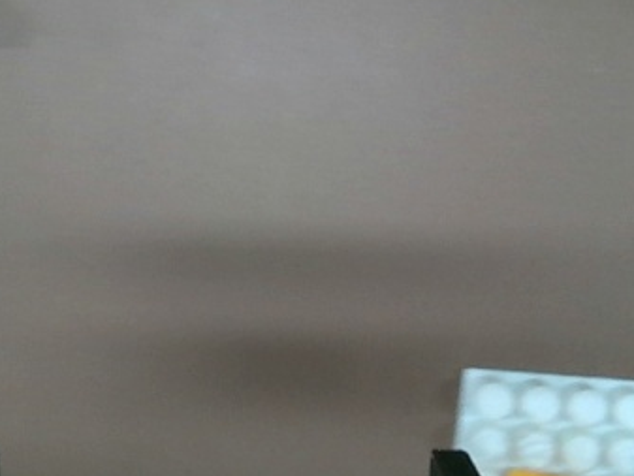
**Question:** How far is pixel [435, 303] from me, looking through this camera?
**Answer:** 20.2 inches

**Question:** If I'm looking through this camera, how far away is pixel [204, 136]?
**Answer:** 19.0 inches

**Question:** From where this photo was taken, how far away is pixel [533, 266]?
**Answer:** 20.2 inches

